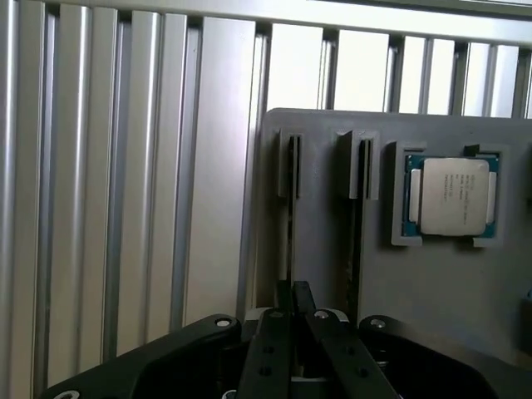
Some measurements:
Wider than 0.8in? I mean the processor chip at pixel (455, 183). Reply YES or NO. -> YES.
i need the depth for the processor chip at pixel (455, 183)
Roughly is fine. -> About 18cm.
